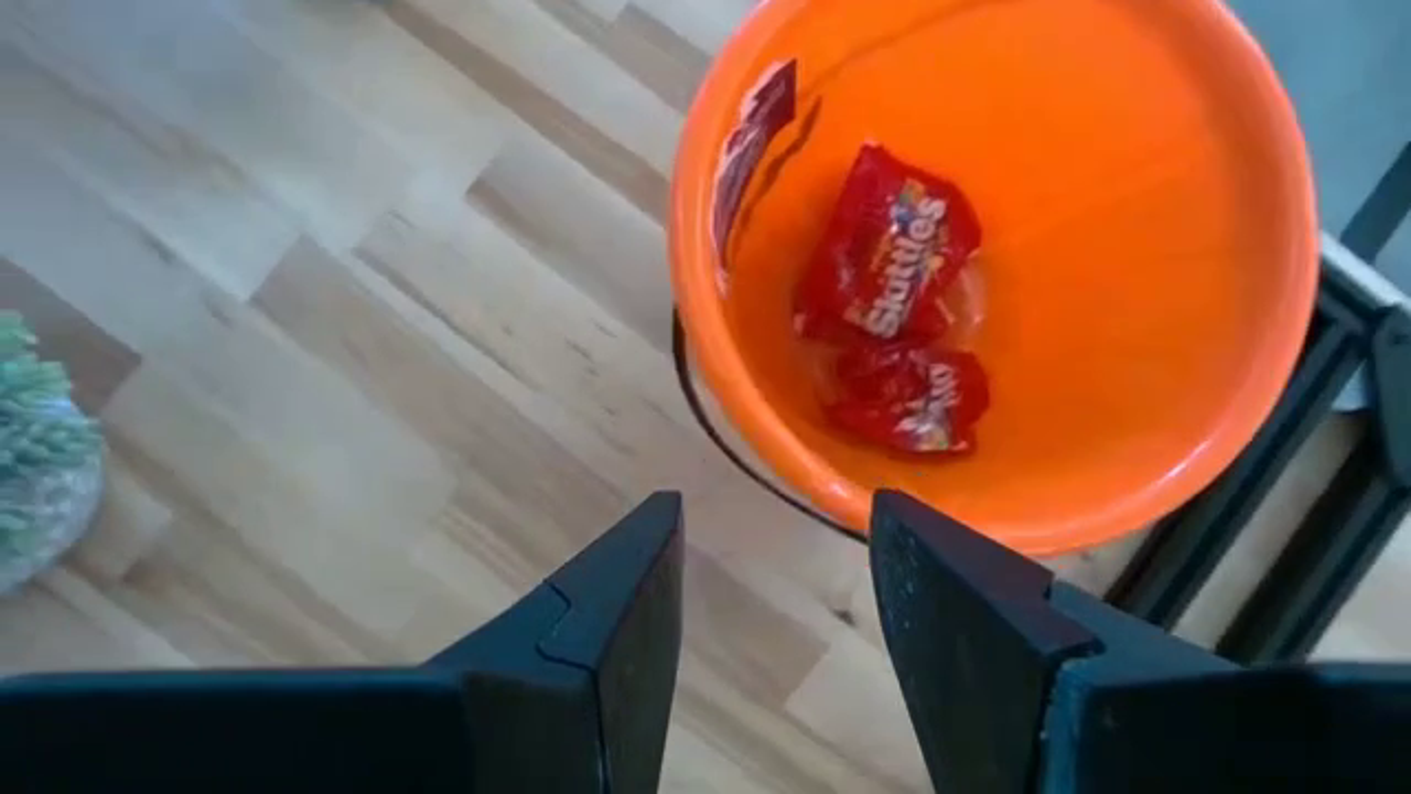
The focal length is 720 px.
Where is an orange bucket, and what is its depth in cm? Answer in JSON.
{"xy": [993, 265], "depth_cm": 29.7}
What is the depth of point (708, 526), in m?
0.308
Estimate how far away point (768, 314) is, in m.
0.297
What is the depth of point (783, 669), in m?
0.308
